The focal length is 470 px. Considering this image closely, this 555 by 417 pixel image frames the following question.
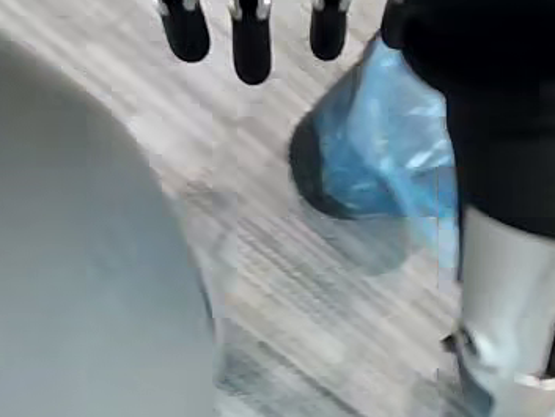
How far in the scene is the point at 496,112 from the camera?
0.057 m

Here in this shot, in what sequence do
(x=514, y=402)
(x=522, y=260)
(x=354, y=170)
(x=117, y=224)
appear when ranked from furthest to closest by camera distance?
(x=354, y=170)
(x=117, y=224)
(x=514, y=402)
(x=522, y=260)

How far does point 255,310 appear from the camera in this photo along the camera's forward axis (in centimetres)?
61.1

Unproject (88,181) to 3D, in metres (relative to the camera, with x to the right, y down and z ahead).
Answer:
(-0.052, -0.008, 0.134)

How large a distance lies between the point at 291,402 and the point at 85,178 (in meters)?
0.546

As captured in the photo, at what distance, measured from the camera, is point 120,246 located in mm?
140

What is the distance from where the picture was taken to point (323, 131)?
0.579m

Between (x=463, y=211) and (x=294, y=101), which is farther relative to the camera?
(x=294, y=101)

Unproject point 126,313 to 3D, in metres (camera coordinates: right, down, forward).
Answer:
(-0.042, 0.029, 0.139)

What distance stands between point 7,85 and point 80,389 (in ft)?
0.256

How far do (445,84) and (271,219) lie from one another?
1.873 feet

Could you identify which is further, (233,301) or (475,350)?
(233,301)

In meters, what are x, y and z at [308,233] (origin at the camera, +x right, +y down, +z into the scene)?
(0.043, 0.032, 0.644)

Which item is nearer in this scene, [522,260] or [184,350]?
[522,260]

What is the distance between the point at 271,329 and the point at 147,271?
0.488 metres

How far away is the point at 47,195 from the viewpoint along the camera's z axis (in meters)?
0.122

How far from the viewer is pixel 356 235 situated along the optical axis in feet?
2.190

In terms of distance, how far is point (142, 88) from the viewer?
1.935 ft

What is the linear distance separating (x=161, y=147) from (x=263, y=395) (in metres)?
0.328

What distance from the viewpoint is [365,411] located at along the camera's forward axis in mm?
648

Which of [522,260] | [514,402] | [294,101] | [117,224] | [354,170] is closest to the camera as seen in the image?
[522,260]

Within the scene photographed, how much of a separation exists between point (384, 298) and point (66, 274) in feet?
1.952

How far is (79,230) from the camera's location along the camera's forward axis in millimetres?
128
